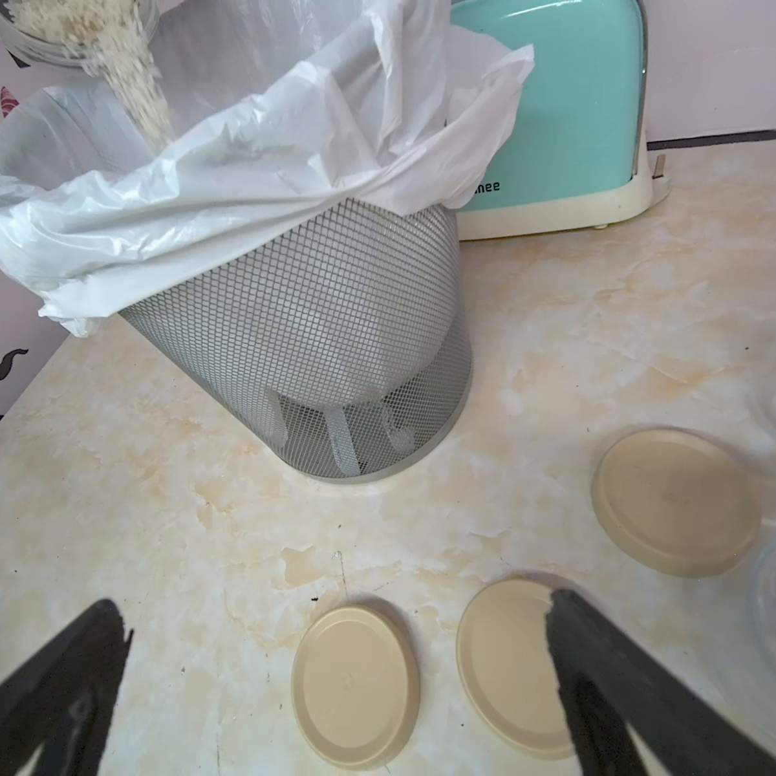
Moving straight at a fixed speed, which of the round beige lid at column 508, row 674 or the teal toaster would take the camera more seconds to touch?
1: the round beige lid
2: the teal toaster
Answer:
2
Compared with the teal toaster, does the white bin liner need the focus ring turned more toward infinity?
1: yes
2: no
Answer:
2
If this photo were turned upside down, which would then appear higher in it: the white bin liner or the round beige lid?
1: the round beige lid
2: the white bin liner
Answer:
1
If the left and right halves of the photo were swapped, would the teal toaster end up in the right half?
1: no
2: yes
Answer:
1
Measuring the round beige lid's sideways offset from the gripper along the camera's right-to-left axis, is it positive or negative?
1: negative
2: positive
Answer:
1
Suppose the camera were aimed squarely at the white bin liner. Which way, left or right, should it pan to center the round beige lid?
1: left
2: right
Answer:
2
